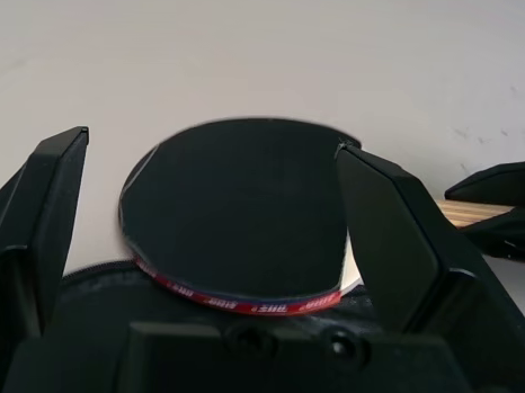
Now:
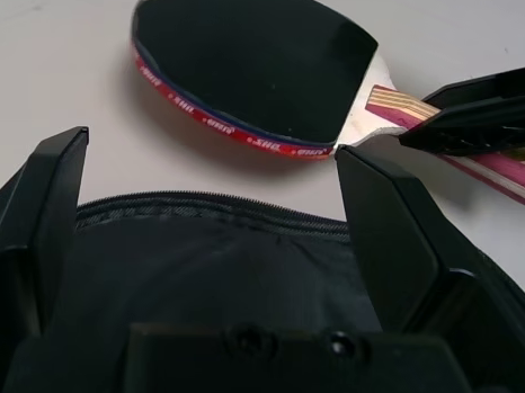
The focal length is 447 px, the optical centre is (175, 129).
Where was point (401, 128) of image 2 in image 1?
hidden
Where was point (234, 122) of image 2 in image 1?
moved
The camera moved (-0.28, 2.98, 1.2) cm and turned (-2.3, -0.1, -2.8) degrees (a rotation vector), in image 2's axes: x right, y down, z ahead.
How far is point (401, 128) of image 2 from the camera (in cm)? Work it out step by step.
Same point in image 1: hidden, so can't triangulate
Depth ≈ 25.9 cm
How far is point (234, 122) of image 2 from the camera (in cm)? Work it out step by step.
Same point in image 1: it moved, so can't triangulate
Depth ≈ 22.9 cm
